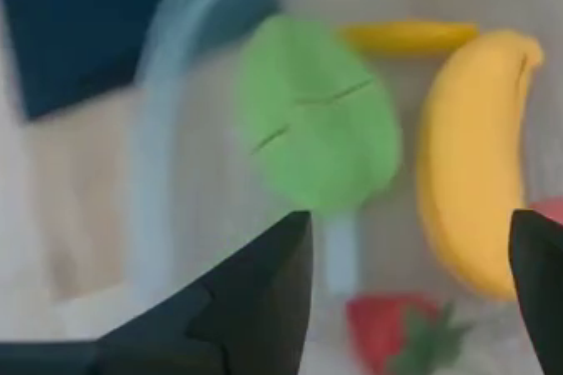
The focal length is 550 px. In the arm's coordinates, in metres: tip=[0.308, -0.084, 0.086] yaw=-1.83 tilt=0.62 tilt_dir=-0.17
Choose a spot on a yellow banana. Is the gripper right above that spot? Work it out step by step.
Yellow banana: at (477, 160)
Spot straight below the gripper: (408, 254)
Error right in the image: about 0.023 m
Error up in the image: about 0.029 m
Image right, in the arm's axes = (cos(yaw), sin(yaw)) = (cos(-1.83), sin(-1.83)) = (-0.256, -0.967)
Image up, in the arm's axes = (-sin(yaw), cos(yaw)) = (0.967, -0.256)
Move = error right * image right + error up * image up = 0.023 * (-0.256, -0.967) + 0.029 * (0.967, -0.256) = (0.022, -0.030) m
Goal = tip + move = (0.308, -0.084) + (0.022, -0.030) = (0.330, -0.114) m
Length of the move = sqrt(0.022^2 + (-0.030)^2) = 0.037 m
Lined up (within 0.02 m)? 0.037 >= 0.02, so no
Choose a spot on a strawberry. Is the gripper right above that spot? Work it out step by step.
Strawberry: at (402, 337)
Spot straight below the gripper: (408, 254)
Error right in the image: about -0.002 m
Error up in the image: about -0.026 m
Image right, in the arm's axes = (cos(yaw), sin(yaw)) = (cos(-1.83), sin(-1.83)) = (-0.256, -0.967)
Image up, in the arm's axes = (-sin(yaw), cos(yaw)) = (0.967, -0.256)
Move = error right * image right + error up * image up = -0.002 * (-0.256, -0.967) + (-0.026) * (0.967, -0.256) = (-0.025, 0.009) m
Goal = tip + move = (0.308, -0.084) + (-0.025, 0.009) = (0.283, -0.075) m
Length of the move = sqrt((-0.025)^2 + 0.009^2) = 0.027 m
Lined up (within 0.02 m)? 0.027 >= 0.02, so no
